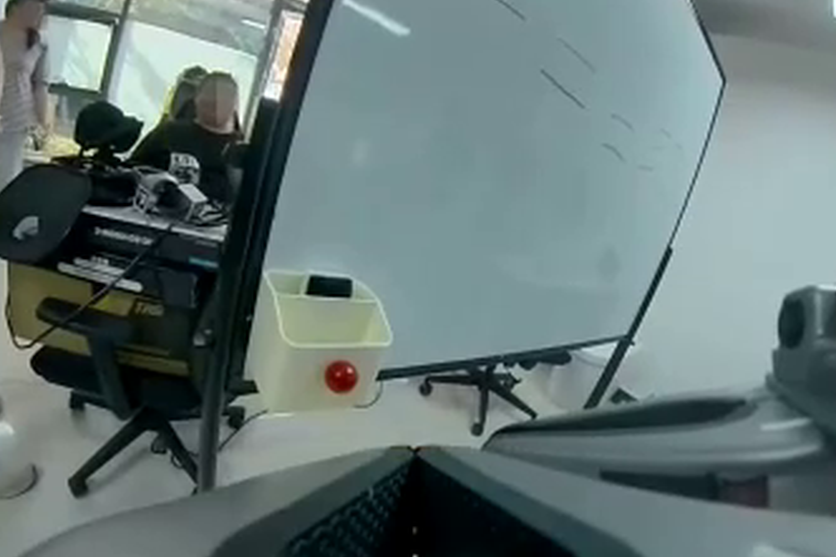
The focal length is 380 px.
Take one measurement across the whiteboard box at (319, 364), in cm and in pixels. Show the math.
True size ≈ 11.1 cm
Endpoints: (319, 298), (319, 409)
Size in the image = 409 - 298 = 111 px
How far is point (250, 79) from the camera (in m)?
3.689
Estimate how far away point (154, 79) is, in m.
3.238
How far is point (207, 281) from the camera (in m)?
0.929
